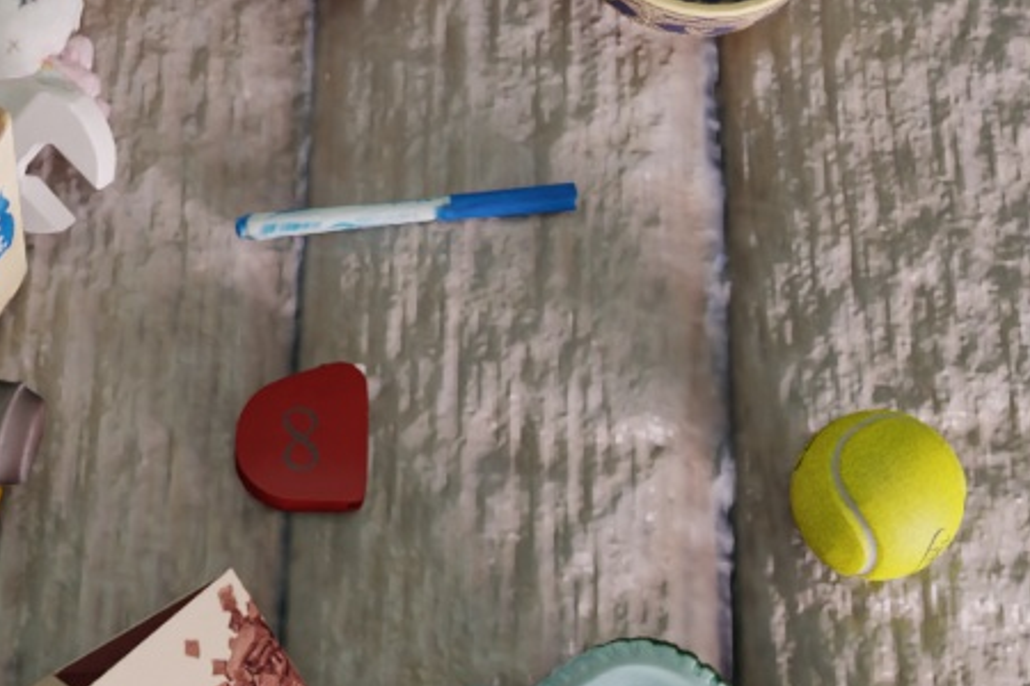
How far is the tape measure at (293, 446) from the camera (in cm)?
81.7
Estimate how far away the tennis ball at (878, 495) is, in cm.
81.1
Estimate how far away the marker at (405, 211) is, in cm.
86.0
